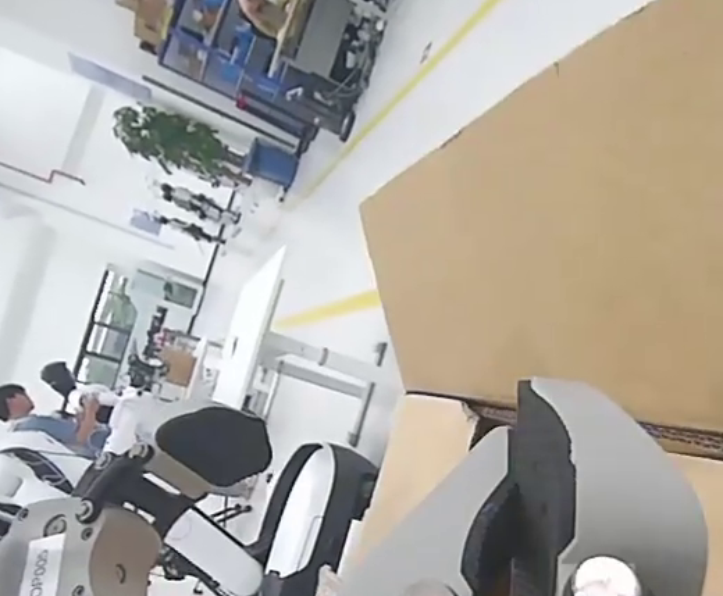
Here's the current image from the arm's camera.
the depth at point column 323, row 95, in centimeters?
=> 550.5 cm.
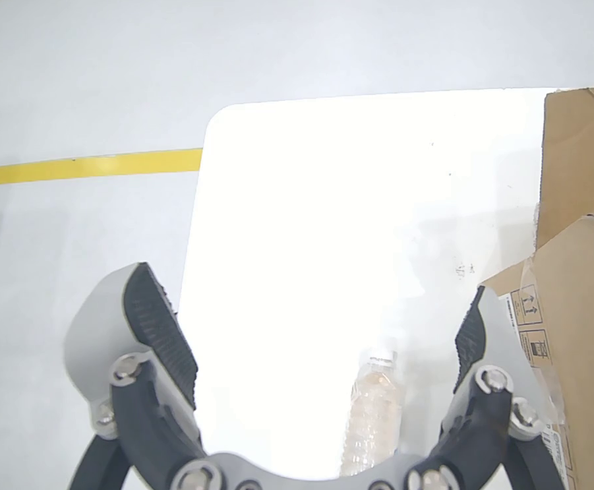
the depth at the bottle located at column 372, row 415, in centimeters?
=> 37.7 cm.
